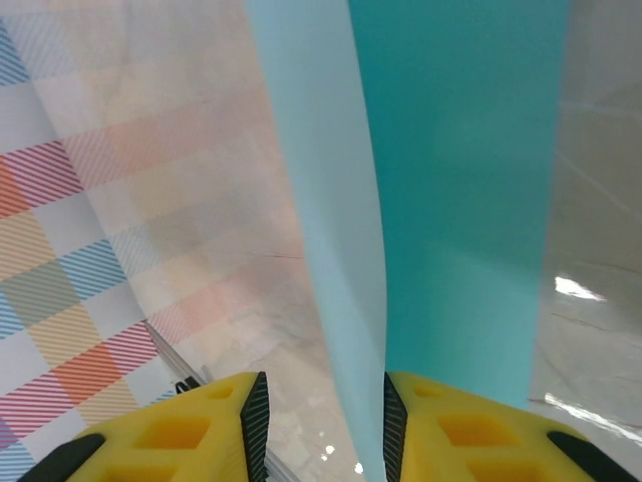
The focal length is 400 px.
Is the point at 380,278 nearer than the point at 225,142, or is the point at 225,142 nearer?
the point at 380,278

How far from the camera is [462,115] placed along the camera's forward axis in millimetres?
92

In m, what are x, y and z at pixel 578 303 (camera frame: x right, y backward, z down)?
(0.061, -0.091, 0.014)

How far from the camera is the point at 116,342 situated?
28.61 inches

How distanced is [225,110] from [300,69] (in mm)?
59

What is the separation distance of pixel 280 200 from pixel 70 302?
2.129ft

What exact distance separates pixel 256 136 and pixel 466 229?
0.098 metres

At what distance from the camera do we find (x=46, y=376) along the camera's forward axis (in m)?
0.660

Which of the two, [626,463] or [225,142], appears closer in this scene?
[626,463]

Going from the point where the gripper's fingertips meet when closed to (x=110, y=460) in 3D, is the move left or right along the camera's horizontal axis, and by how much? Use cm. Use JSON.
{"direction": "left", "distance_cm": 3.1}

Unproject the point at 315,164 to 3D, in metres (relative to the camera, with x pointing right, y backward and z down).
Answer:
(0.000, -0.142, -0.028)

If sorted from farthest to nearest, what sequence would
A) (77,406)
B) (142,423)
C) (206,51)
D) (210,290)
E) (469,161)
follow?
(77,406)
(210,290)
(206,51)
(469,161)
(142,423)

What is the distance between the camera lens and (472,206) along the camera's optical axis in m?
0.101

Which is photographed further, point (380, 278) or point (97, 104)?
point (97, 104)

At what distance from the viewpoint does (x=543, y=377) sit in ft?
0.350

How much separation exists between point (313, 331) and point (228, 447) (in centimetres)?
14.5

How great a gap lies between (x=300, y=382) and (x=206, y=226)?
0.117 meters

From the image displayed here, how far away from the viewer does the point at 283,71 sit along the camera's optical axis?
5.28 inches

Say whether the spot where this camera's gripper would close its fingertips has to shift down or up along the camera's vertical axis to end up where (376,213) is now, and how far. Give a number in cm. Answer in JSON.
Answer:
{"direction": "up", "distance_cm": 4.5}

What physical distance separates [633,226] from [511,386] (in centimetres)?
6.2

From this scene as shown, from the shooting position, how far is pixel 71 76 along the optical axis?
0.359m

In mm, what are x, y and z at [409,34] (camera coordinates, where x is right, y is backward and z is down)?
(22, -93, -50)

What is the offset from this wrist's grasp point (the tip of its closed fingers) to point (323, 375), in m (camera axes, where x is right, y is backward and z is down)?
(0.003, -0.125, 0.038)

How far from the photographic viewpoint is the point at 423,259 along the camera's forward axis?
122mm

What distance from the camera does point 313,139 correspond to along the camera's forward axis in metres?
0.137

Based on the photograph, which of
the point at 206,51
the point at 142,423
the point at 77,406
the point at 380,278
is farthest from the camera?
the point at 77,406

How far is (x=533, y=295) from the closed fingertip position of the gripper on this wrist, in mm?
58
